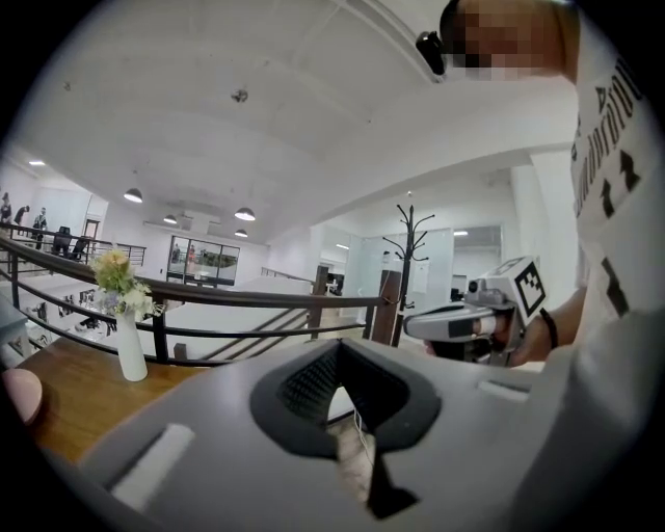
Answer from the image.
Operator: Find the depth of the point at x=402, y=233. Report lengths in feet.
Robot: 11.5
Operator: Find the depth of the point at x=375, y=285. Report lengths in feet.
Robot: 12.9
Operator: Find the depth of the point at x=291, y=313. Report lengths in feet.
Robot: 7.8
